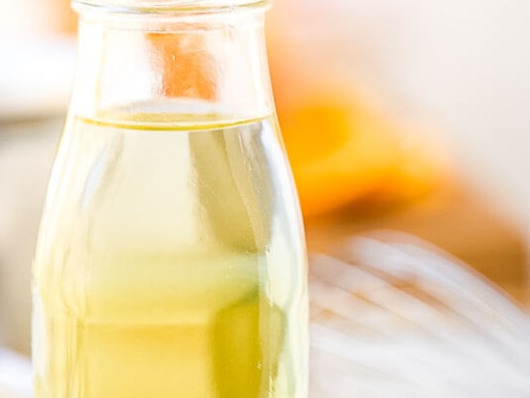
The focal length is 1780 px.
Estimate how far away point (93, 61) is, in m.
0.40
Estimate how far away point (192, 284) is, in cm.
38.0
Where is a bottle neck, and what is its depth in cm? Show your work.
Pixel: (173, 71)
Edges: (76, 73), (266, 69)
Size in the image = sqrt((266 - 76)^2 + (73 - 69)^2) = 190 px
Real size ≈ 4.2 cm
Depth = focal length * real size / size in the image = 1780 * 4.2 / 190 = 39.3 cm
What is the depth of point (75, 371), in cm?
38.8
